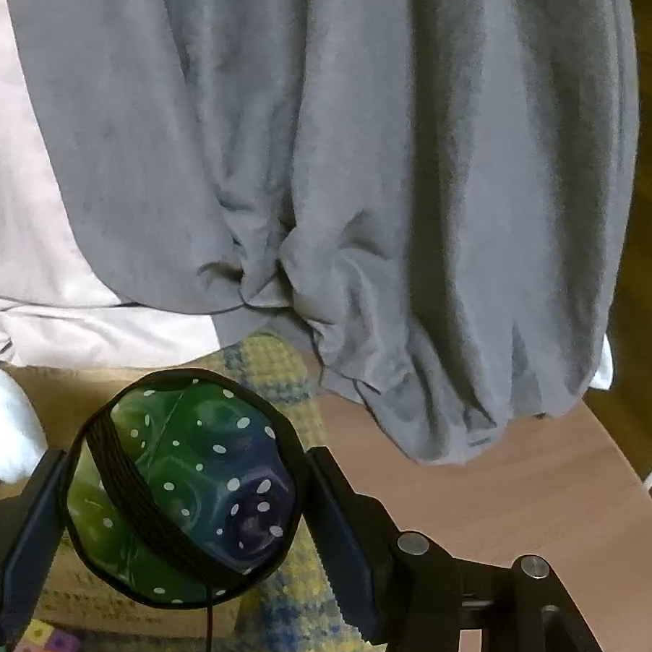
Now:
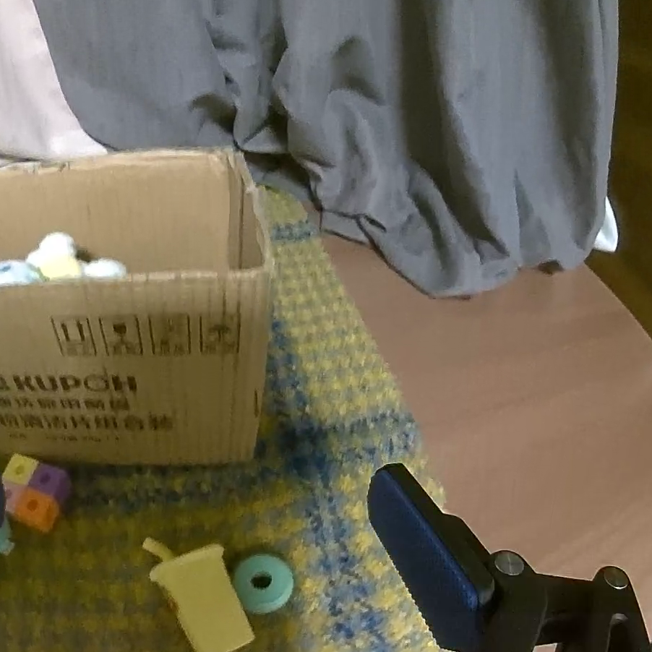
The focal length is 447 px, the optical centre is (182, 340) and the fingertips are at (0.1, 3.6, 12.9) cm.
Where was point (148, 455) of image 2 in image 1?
[144, 629]
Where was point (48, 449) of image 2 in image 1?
[61, 619]
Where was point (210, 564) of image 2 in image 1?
out of view
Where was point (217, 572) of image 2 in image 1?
out of view
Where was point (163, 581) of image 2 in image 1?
out of view
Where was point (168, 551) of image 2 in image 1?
out of view
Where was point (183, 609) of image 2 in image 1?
out of view
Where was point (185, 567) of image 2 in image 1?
out of view
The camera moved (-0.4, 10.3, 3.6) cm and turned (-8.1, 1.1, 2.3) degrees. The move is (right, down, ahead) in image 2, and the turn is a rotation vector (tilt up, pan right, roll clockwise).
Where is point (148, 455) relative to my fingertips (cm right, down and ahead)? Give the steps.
Same point in image 1: (144, 629)
Lens distortion: too large to triangulate
Depth by eye ≈ 26.9 cm
Right of the camera ≈ -2.1 cm
Down from the camera ≈ 7.1 cm
From the fingertips = (right, down, depth) − fingertips = (-2.1, 7.1, 26.9) − (0.1, 3.6, 12.9) = (-2.2, 3.5, 14.0) cm
Between the fingers? no
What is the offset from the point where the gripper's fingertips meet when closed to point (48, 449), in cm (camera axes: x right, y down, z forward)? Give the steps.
Same point in image 1: (61, 619)
Lens distortion: too large to triangulate
Depth by eye ≈ 26.8 cm
Right of the camera ≈ -8.5 cm
Down from the camera ≈ 6.9 cm
From the fingertips = (right, down, depth) − fingertips = (-8.5, 6.9, 26.8) − (0.1, 3.6, 12.9) = (-8.6, 3.3, 13.9) cm
Between the fingers? no
